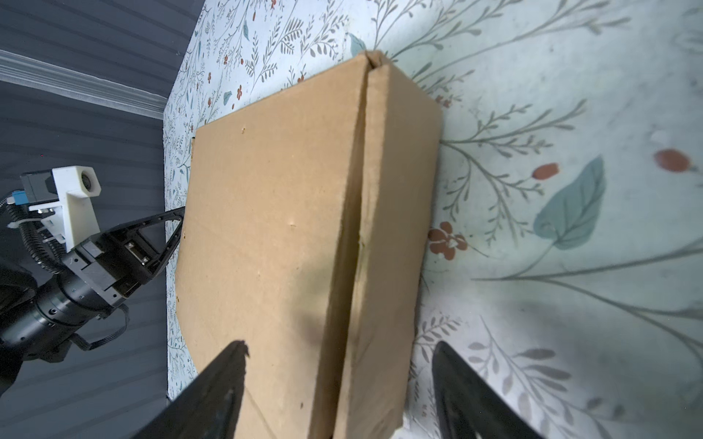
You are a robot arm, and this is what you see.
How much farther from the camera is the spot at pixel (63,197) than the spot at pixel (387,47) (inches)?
4 inches
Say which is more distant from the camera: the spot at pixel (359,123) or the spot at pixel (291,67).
the spot at pixel (291,67)
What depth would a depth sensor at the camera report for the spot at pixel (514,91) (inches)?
4 inches
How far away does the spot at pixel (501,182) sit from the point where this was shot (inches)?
4 inches
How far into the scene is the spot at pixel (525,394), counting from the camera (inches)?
4 inches
